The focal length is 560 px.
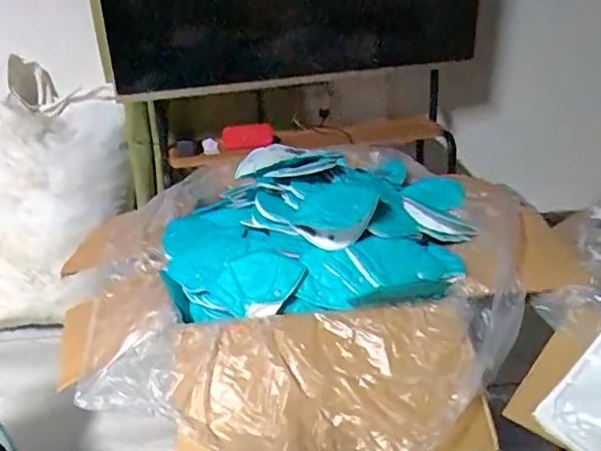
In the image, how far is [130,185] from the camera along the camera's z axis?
5.002ft

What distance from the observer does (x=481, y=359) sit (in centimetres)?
70.8

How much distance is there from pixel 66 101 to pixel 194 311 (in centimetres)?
99.9

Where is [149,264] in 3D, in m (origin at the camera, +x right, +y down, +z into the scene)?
(-0.245, 0.064, 0.891)

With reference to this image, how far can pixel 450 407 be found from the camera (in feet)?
2.23

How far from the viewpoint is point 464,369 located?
0.70 metres

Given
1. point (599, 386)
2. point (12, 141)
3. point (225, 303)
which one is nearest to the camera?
point (599, 386)

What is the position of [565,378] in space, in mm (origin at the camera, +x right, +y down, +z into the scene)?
(310, 180, 672)

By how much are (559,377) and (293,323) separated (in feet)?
1.09

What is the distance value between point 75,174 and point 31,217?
0.530 feet

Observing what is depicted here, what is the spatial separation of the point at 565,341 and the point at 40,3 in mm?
1599

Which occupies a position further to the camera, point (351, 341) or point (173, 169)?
point (173, 169)

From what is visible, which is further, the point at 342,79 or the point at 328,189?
the point at 342,79

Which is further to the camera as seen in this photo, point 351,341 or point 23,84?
point 23,84

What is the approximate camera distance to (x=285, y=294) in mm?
789

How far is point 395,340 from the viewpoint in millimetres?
726

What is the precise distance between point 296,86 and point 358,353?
94.9 centimetres

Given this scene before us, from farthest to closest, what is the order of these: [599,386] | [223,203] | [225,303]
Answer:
[223,203]
[225,303]
[599,386]

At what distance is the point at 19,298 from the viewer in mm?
1496

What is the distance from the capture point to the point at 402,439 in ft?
2.16

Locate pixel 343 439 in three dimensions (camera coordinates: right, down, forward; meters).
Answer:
(0.050, 0.252, 0.661)

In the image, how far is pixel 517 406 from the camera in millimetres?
688

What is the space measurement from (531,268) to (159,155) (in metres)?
0.97
